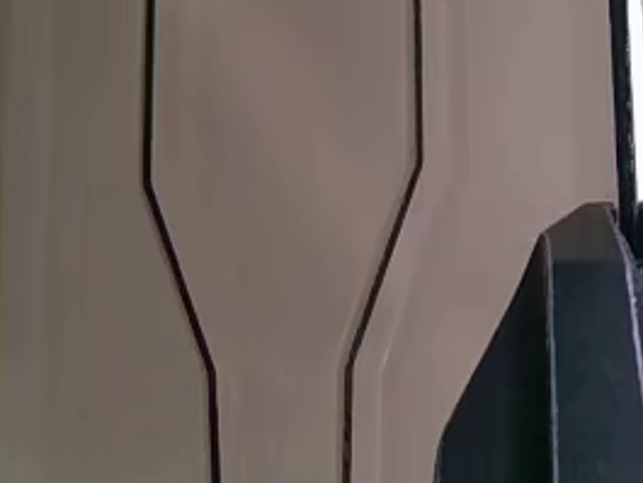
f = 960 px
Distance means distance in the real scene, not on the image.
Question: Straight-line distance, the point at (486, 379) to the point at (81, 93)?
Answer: 0.103 meters

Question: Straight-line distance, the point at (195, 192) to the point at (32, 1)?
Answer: 0.040 meters

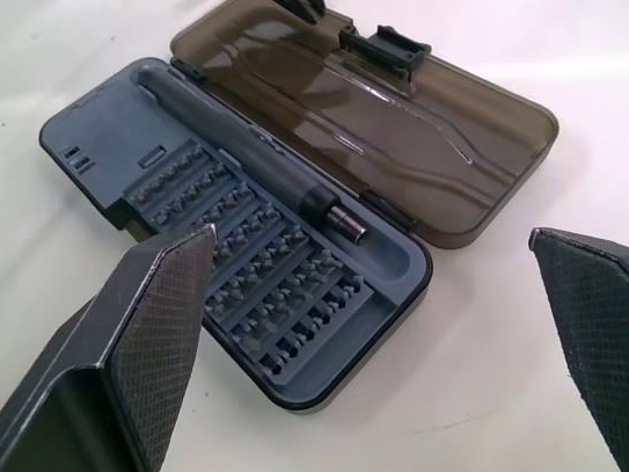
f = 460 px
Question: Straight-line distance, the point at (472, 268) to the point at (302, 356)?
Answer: 0.076 meters

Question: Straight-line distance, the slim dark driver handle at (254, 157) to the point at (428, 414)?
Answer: 0.125 meters

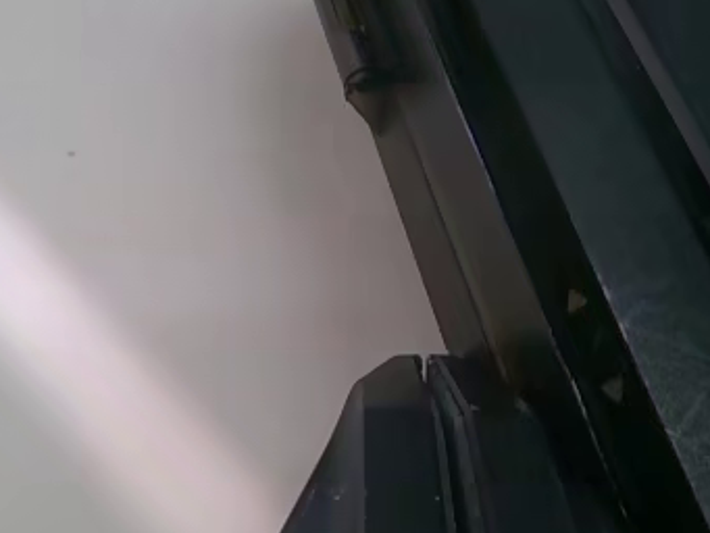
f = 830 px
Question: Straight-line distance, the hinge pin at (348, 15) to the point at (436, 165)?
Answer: 0.027 meters

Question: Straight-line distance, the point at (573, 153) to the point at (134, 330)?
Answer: 0.059 meters

